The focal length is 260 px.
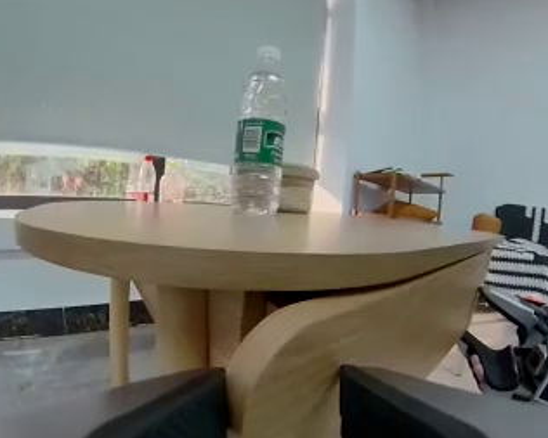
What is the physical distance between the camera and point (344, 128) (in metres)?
1.584

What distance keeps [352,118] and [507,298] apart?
1.500m

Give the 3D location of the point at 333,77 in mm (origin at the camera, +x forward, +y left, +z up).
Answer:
(1648, -394, 963)

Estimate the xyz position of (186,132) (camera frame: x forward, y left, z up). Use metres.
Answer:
(1.193, 0.411, 0.412)

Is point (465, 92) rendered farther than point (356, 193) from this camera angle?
Yes

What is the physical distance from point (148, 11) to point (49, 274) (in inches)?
46.74

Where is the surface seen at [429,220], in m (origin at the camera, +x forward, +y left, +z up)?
(1.615, -1.042, 0.000)

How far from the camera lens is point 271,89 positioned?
0.332 meters

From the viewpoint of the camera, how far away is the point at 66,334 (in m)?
0.764

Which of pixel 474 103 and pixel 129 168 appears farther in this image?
pixel 474 103

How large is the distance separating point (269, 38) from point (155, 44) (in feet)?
2.222

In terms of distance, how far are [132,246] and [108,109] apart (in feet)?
3.897

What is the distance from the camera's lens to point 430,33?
2.152 m

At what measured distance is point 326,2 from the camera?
5.433 feet

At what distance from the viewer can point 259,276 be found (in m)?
0.095

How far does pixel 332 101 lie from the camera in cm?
165.9

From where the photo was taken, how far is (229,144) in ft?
4.401

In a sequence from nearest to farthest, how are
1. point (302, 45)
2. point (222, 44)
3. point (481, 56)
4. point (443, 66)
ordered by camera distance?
point (222, 44) → point (302, 45) → point (481, 56) → point (443, 66)

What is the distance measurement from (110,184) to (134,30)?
709mm

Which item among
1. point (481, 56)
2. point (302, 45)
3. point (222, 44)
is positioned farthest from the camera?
point (481, 56)

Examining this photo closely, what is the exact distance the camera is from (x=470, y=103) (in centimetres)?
193.4

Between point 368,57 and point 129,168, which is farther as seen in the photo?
point 368,57

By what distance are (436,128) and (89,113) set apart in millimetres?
2607
